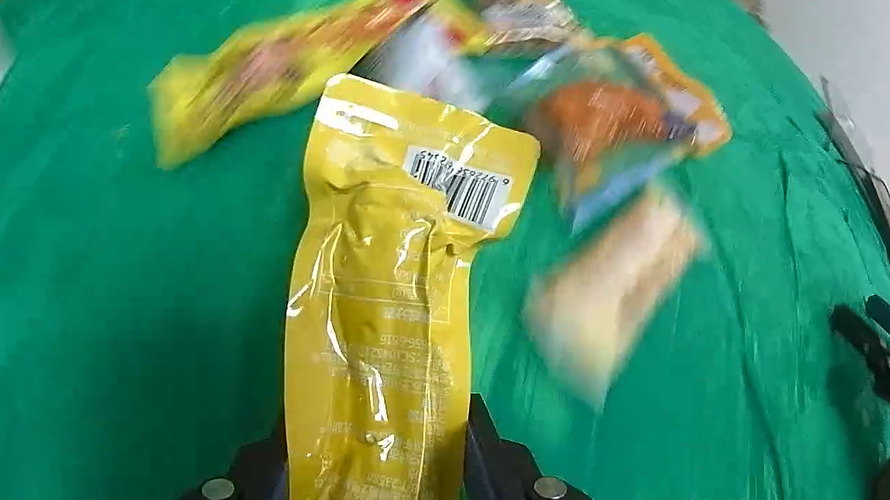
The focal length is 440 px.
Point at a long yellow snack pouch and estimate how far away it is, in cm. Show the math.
Pixel: (377, 319)
Edges: (283, 352), (469, 394)
Apparent size = sqrt((469 - 283)^2 + (394 - 352)^2) = 191 px
Physical size: about 4.6 cm
Depth = focal length * physical size / apparent size = 440 * 4.6 / 191 = 10.6 cm
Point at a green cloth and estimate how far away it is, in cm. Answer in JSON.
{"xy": [96, 305], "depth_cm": 13.9}
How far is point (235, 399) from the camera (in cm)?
13.2
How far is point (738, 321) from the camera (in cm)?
15.9
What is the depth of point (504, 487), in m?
0.08
